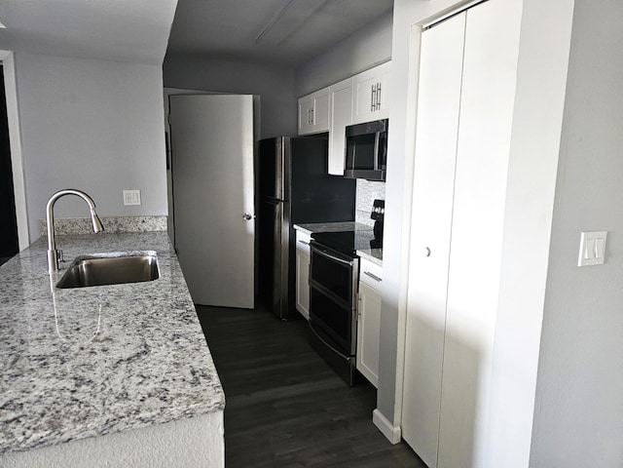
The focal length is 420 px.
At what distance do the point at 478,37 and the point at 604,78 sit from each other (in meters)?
0.44

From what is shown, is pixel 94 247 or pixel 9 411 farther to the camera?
pixel 94 247

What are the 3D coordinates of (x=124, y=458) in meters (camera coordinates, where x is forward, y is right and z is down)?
(0.81, -0.36, 0.43)

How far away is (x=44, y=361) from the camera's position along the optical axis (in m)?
0.95

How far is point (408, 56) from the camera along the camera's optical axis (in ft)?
6.02

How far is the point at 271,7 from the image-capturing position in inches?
107

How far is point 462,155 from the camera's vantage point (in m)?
1.61

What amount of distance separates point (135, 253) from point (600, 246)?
6.55 feet

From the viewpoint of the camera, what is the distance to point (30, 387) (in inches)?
33.1

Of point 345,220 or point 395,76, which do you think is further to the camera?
point 345,220

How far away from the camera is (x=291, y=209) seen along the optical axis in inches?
139

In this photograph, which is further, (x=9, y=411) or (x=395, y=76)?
(x=395, y=76)

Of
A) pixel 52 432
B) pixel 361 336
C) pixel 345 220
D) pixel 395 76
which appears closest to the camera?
pixel 52 432

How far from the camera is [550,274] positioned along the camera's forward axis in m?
1.28

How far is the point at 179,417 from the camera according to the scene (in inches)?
31.3

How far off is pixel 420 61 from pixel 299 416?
1871 millimetres

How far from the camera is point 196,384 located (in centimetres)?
86

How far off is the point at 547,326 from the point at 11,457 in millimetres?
1390

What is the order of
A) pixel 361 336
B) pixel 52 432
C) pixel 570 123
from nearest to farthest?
pixel 52 432
pixel 570 123
pixel 361 336

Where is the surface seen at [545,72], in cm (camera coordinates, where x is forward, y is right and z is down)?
(123, 69, -47)

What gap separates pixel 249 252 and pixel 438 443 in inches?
97.9

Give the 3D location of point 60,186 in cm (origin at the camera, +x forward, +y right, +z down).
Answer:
(258, -154, -29)

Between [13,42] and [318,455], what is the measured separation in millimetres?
2599
